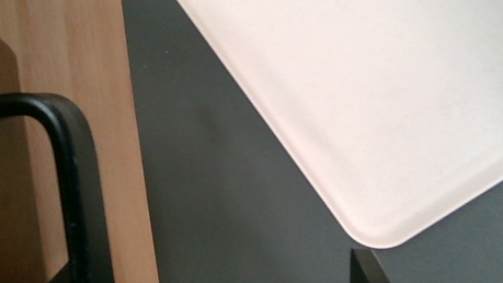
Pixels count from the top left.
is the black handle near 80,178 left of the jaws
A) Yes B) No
A) Yes
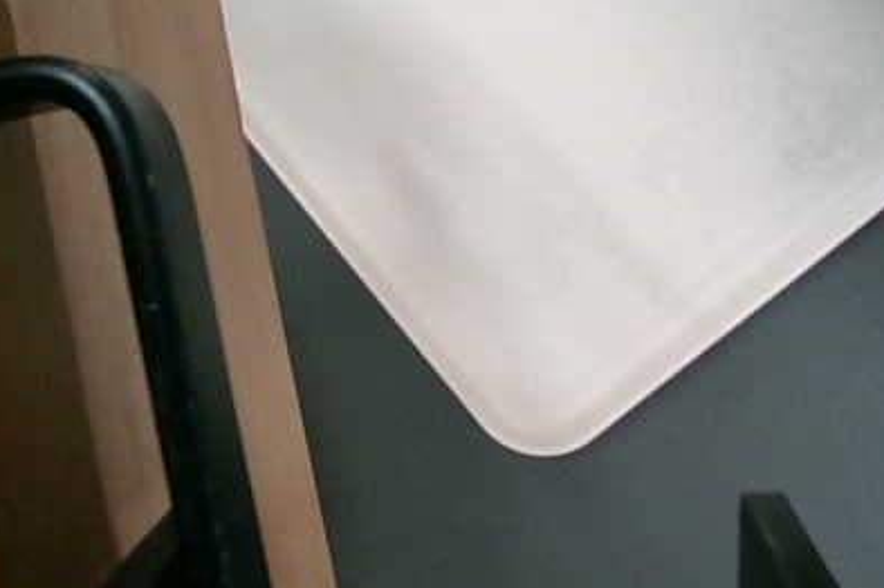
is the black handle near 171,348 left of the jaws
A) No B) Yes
B) Yes
